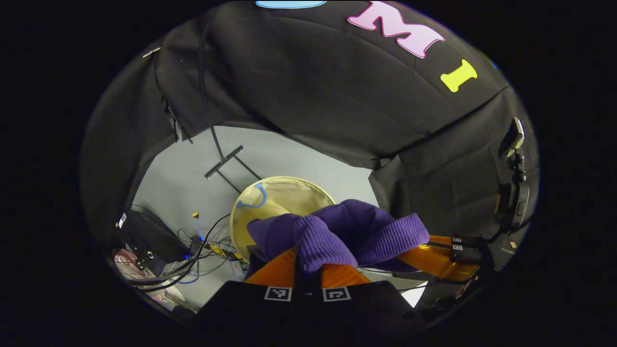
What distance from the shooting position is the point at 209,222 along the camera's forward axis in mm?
625

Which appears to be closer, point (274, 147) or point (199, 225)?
point (199, 225)

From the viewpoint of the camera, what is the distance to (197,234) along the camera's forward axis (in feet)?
1.907

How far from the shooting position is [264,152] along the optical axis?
81.7 cm

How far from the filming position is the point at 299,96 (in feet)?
1.928

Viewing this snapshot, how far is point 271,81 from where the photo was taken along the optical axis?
52.0 centimetres

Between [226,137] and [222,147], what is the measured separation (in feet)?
0.275

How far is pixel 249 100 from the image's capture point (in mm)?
634

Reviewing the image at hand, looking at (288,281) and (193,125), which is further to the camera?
(193,125)

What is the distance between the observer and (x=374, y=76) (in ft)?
1.428

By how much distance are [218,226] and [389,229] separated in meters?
0.743

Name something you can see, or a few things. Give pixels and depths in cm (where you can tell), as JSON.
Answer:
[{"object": "purple garment", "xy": [338, 231]}, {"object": "laundry hamper", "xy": [241, 217]}, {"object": "floor", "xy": [289, 161], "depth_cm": 81.7}]

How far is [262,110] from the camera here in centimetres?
68.9

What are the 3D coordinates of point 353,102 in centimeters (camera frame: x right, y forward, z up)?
(19.7, 57.8, 36.5)

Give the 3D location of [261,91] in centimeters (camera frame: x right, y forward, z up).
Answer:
(-21.2, 57.6, 43.4)

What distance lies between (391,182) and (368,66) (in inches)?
28.31

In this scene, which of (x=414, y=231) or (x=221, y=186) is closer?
(x=414, y=231)

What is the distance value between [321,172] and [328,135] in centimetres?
23.4
